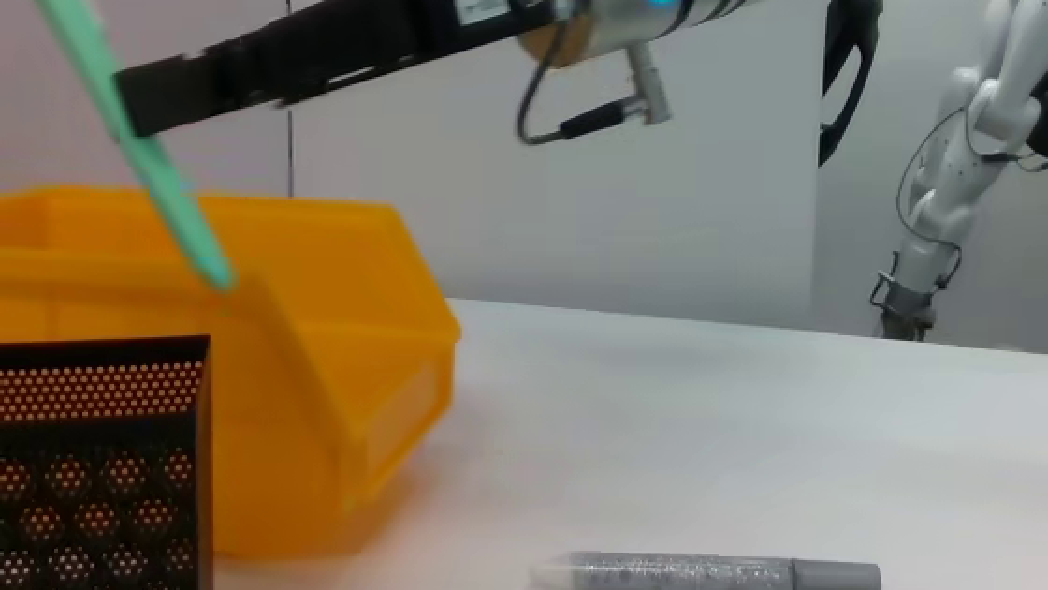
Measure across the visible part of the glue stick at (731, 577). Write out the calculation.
True size ≈ 13.1 cm
Endpoints: (534, 571), (880, 583)
Size in the image = √((880 − 534)² + (583 − 571)²) = 346 px
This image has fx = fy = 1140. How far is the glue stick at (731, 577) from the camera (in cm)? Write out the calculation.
Distance = focal length × true size ÷ size in the image = 1140 × 13.1 ÷ 346 = 43.2 cm
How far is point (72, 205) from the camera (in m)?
0.568
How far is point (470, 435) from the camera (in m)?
0.578
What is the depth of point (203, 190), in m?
0.883
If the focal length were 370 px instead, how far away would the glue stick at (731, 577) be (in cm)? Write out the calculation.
Distance = focal length × true size ÷ size in the image = 370 × 13.1 ÷ 346 = 14.0 cm
